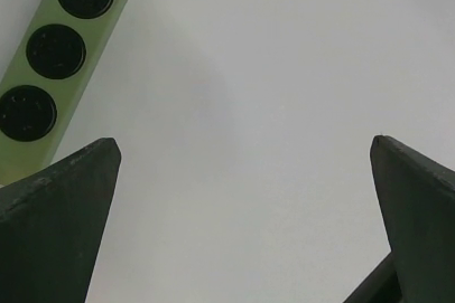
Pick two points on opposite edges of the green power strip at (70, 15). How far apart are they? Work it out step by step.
Real size ~ 4.8 cm
Endpoints: (42, 2), (108, 34)
Apparent size = sqrt((108 - 42)**2 + (34 - 2)**2) = 73 px
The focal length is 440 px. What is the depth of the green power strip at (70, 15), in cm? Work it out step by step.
Depth = focal length * real size / apparent size = 440 * 4.8 / 73 = 28.9 cm
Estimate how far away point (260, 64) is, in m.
0.350
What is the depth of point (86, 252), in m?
0.120
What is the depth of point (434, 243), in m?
0.100
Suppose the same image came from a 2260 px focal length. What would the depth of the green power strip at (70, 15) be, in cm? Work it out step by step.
Depth = focal length * real size / apparent size = 2260 * 4.8 / 73 = 148.6 cm
